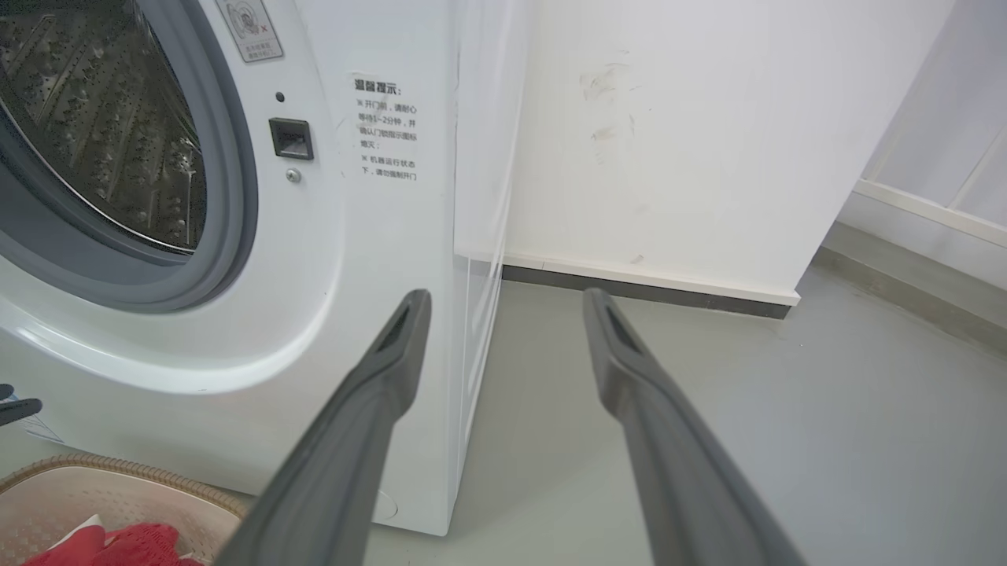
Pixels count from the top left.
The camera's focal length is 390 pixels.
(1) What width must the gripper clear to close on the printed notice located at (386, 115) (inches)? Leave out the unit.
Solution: 1.3
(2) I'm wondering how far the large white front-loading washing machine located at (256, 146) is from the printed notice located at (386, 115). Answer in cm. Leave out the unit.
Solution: 10.0
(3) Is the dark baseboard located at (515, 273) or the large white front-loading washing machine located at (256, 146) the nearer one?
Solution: large white front-loading washing machine
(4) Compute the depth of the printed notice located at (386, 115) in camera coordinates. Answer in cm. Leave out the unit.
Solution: 19.1
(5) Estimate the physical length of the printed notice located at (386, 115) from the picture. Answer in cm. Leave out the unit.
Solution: 4.8
